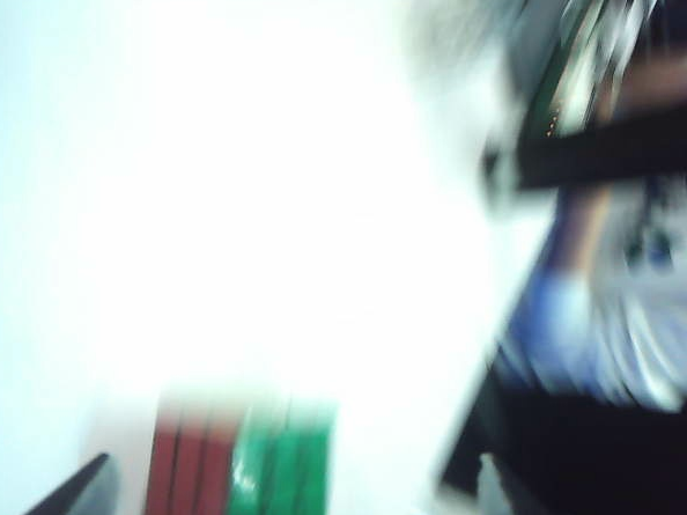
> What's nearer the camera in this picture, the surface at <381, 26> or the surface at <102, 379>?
the surface at <102, 379>
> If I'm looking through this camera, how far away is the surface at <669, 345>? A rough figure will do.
roughly 63 cm
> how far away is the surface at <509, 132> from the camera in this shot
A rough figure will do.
roughly 60 cm
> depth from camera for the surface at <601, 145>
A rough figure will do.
roughly 45 cm
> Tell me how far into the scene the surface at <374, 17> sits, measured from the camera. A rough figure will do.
roughly 37 cm
